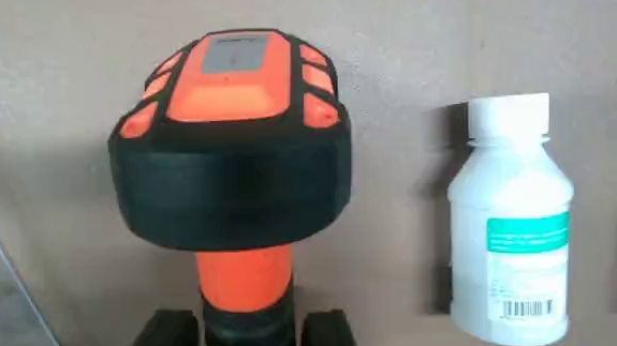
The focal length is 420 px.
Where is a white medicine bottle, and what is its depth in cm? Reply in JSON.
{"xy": [509, 237], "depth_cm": 15.9}
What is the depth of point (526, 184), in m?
0.157
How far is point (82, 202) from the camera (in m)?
0.197
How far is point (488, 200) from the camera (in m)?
0.160
